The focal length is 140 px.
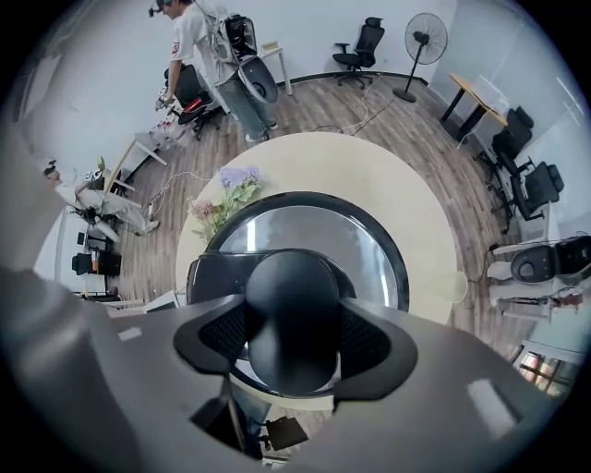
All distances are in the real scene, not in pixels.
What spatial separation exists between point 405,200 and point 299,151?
40.1cm

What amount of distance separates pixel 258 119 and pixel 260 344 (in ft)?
6.04

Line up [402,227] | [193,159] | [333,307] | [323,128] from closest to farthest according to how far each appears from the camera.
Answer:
[333,307] → [402,227] → [323,128] → [193,159]

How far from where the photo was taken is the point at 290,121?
5.019 ft

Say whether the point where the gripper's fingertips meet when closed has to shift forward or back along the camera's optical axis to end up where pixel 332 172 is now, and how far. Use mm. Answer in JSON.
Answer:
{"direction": "forward", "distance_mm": 327}

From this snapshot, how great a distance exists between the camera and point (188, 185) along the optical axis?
1.63 m

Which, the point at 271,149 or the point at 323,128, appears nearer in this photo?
the point at 271,149

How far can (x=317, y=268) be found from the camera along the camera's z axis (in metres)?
0.09

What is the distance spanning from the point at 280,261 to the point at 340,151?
501mm

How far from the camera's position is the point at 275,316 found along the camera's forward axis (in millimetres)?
91

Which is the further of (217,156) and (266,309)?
(217,156)

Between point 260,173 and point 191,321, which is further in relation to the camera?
point 260,173

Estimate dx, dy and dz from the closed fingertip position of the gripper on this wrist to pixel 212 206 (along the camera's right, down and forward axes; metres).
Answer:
(-0.249, -0.132, 0.291)

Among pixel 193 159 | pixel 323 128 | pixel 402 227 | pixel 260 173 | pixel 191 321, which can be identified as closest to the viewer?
pixel 191 321

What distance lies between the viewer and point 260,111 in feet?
4.05

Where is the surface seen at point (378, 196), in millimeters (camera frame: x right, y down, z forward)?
(259, -110, 387)

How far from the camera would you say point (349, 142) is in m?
0.45

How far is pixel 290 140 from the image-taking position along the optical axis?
495 millimetres

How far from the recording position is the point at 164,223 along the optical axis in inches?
62.46

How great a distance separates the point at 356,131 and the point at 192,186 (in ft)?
7.22

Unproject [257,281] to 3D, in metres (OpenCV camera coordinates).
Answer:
(-0.027, 0.036, 0.096)

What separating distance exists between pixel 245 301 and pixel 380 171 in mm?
517

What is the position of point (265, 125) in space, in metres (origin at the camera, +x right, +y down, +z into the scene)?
(-0.353, -1.299, 1.439)

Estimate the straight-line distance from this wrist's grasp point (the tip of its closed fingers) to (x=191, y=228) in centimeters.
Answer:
54.9

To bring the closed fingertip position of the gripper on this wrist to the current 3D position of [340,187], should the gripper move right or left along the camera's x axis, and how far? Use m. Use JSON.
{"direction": "right", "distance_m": 0.151}

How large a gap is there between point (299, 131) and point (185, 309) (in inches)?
73.73

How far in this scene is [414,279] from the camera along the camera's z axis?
1.027 feet
